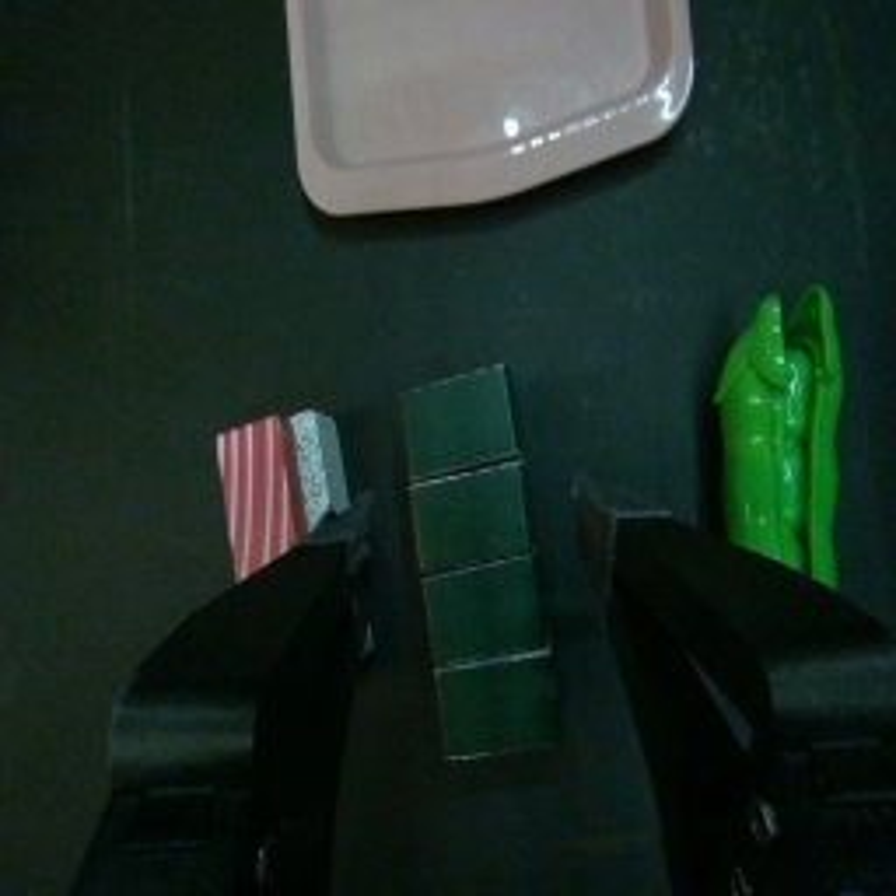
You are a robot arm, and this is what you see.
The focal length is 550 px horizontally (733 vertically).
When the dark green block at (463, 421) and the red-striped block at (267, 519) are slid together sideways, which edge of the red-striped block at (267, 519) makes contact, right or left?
Right

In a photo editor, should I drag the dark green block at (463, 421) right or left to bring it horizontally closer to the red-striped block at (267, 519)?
Left

